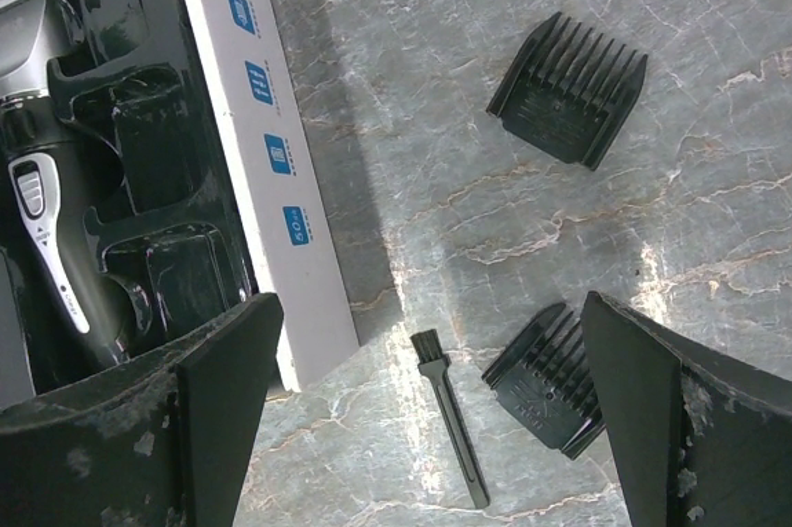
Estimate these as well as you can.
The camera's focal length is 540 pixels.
Input: If the black-and-silver electric clipper and the black comb guard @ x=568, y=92 were accidentally swapped, on which side of the black-and-silver electric clipper would the black comb guard then be, left or right?
Options: right | left
Output: left
Input: Would pushing the black comb guard away from the black-and-silver electric clipper send it rightward in this image?
Options: yes | no
Output: yes
